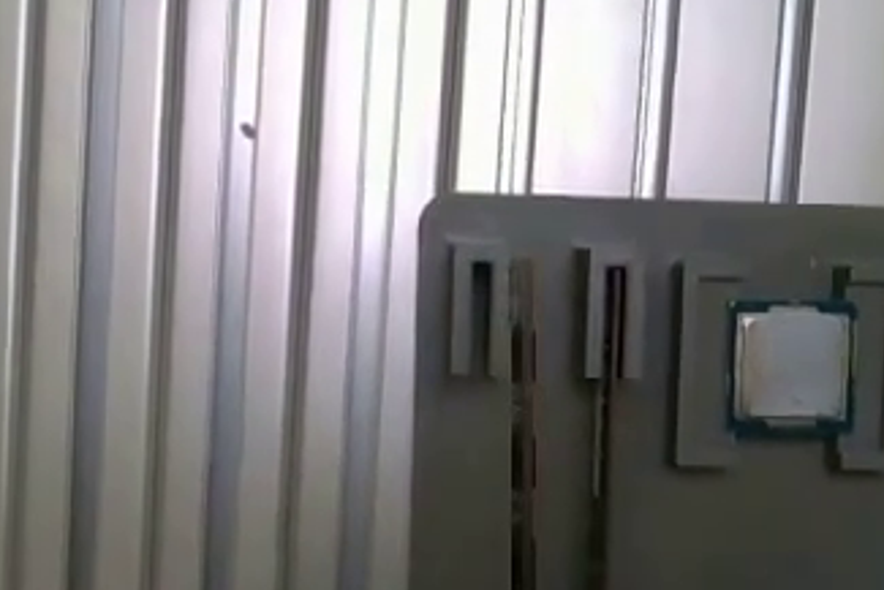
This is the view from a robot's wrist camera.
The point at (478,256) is 0.026 m above the tabletop.
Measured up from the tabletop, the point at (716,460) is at 0.017 m.
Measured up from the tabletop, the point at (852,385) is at 0.019 m.
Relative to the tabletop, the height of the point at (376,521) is 0.000 m.
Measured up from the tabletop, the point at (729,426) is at 0.017 m.
